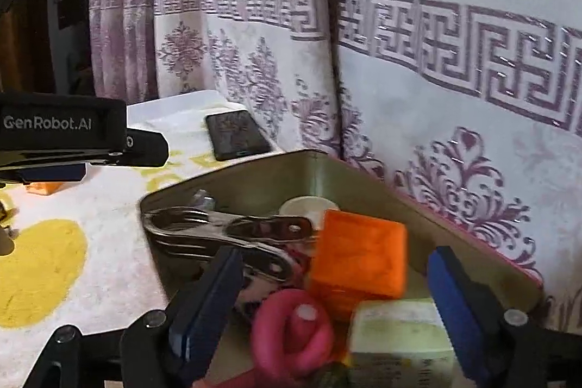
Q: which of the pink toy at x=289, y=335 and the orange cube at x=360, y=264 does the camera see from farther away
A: orange cube
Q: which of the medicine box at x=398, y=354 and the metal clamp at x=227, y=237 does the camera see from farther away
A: metal clamp
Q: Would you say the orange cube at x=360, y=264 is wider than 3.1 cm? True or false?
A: True.
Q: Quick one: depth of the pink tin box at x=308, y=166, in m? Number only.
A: 0.320
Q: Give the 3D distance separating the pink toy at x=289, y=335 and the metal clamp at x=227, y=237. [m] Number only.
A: 0.071
